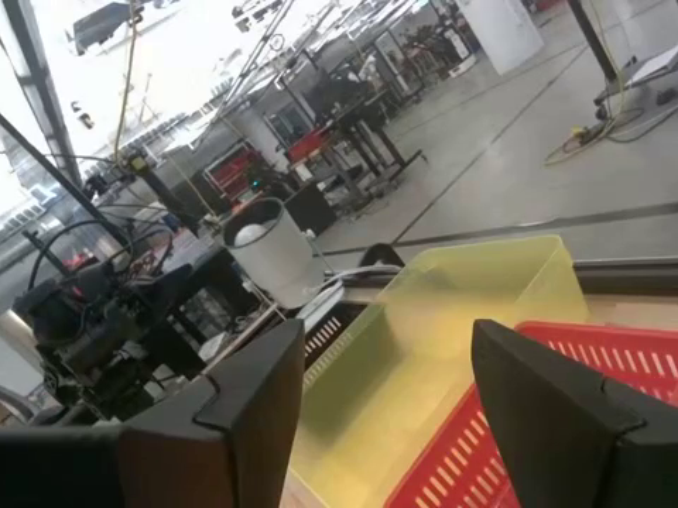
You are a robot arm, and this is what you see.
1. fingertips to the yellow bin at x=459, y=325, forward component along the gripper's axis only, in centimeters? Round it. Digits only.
31
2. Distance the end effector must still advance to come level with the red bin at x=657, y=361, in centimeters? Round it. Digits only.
11
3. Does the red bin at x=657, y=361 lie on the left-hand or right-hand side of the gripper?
right
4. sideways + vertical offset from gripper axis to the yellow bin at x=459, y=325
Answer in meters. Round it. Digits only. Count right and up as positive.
[0.10, -0.17]
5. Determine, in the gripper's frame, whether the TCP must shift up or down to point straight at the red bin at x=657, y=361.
down
